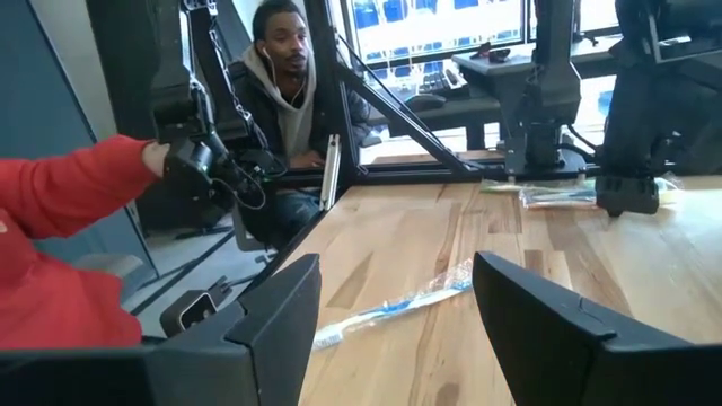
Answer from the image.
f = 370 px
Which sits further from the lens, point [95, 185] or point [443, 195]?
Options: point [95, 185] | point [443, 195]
point [443, 195]

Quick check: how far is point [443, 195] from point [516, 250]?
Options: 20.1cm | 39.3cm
20.1cm

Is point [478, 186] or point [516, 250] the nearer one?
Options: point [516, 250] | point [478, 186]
point [516, 250]

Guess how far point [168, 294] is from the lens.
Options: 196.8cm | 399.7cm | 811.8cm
196.8cm

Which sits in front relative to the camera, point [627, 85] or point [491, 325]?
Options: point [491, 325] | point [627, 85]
point [491, 325]

